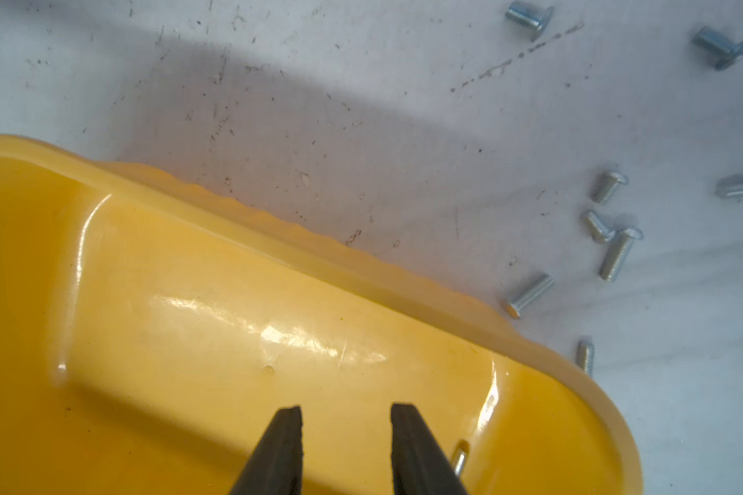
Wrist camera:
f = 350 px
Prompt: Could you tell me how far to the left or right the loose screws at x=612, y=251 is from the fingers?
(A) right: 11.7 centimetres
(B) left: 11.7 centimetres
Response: (A) right: 11.7 centimetres

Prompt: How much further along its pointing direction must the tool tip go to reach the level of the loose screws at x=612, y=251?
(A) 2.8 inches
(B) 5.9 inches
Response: (A) 2.8 inches

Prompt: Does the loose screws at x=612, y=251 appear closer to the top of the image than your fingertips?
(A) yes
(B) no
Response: (A) yes

